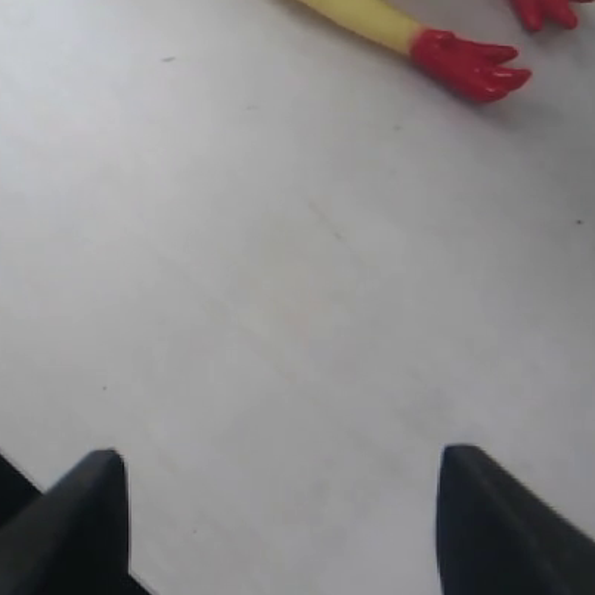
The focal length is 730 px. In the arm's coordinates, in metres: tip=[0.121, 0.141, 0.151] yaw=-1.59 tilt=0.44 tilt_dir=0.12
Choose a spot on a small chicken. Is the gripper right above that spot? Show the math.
Small chicken: pixel (470, 67)
Spot straight below the gripper: (298, 419)
Gap right in the image ≈ 0.064 m
Gap up in the image ≈ 0.140 m
Image right, in the arm's axes = (cos(yaw), sin(yaw)) = (cos(-1.59), sin(-1.59)) = (-0.019, -1.000)
Image up, in the arm's axes = (-sin(yaw), cos(yaw)) = (1.000, -0.019)
Move = gap right · image right + gap up · image up = 0.064 · (-0.019, -1.000) + 0.140 · (1.000, -0.019) = (0.139, -0.067) m
New position = tip + move = (0.121, 0.141) + (0.139, -0.067) = (0.260, 0.074) m
Length of the move = √(0.139² + (-0.067)²) = 0.154 m
Lined up (within 0.02 m)? 0.154 ≥ 0.02, so no
